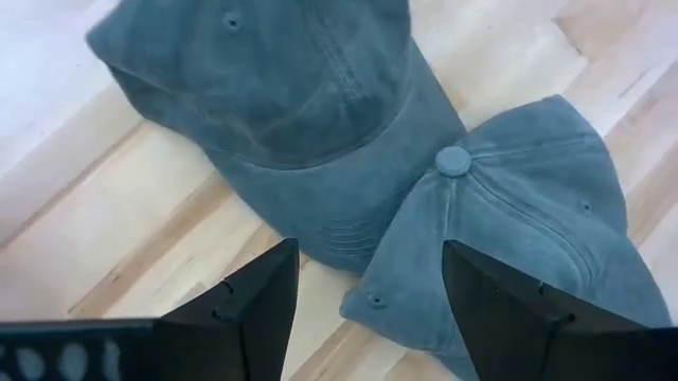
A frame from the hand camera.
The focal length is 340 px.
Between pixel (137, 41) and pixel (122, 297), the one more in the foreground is pixel (137, 41).
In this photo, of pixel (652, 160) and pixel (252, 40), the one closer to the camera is pixel (252, 40).
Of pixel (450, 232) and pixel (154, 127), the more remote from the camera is pixel (154, 127).
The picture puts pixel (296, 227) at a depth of 20.8 centimeters.
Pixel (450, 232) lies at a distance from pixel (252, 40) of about 12.3 centimeters.
